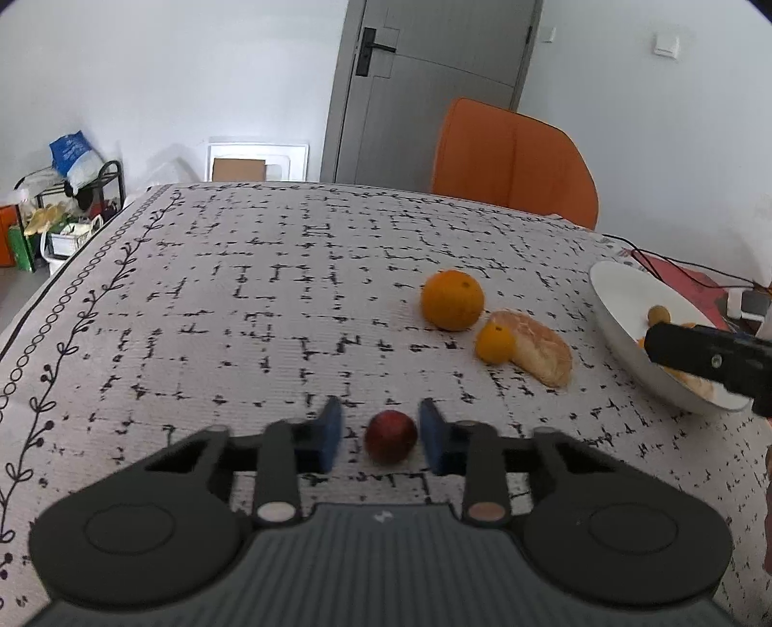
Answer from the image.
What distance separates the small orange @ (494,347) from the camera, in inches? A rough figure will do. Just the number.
8
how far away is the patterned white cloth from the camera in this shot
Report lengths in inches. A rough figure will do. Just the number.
8
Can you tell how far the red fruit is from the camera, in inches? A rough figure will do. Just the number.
6
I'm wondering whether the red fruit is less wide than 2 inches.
Yes
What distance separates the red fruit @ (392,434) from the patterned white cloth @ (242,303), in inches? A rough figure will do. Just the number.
5
